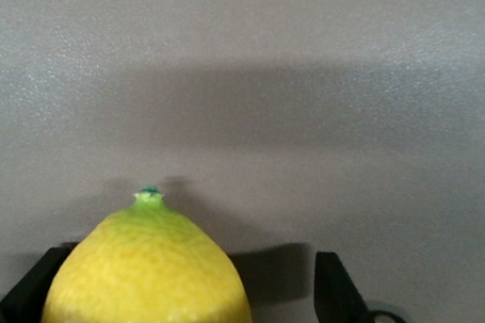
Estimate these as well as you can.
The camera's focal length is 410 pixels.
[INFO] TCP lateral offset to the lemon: left 0.3in
